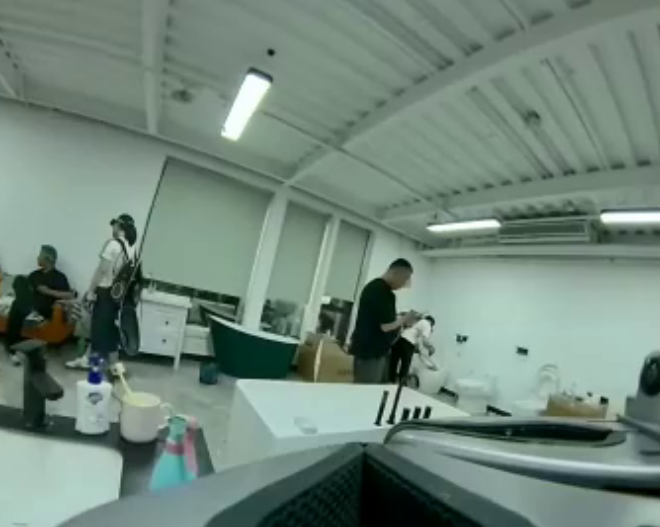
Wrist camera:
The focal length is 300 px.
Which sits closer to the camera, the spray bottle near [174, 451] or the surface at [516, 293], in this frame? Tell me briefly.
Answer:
The spray bottle near [174, 451], I think.
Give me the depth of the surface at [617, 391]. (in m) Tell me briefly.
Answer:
Roughly 2.4 m from the viewpoint.
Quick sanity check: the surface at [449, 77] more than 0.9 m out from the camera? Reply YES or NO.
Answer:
YES
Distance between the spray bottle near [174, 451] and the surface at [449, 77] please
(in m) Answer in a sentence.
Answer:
They're about 2.4 m apart.
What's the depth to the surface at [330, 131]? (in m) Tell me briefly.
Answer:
Maybe 3.1 m.
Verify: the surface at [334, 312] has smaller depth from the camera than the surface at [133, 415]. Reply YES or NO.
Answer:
NO
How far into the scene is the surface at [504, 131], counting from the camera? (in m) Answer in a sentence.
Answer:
I'd say 2.2 m.
